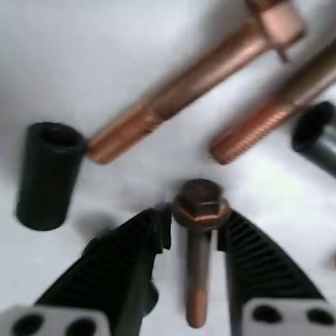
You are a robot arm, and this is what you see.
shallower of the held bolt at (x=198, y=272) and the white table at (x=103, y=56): white table
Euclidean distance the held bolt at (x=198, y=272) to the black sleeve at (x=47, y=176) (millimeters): 62
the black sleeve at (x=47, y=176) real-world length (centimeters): 3.5
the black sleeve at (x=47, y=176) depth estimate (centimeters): 9.3
